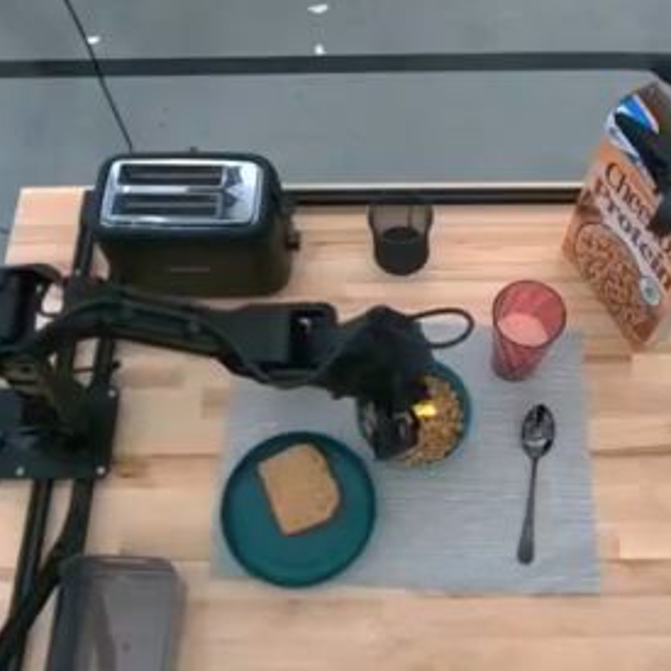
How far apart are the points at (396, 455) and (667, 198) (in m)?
0.416
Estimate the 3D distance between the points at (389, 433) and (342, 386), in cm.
7.6
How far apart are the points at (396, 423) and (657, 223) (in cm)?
37.6
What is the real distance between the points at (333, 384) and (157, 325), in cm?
20.4
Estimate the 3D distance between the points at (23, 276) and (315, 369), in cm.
28.5
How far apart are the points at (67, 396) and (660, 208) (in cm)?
68.8
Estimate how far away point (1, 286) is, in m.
0.688
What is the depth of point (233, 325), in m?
0.752
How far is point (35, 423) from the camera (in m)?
0.887
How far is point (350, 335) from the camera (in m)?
0.766
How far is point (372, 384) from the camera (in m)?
0.860
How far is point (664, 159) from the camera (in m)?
0.616
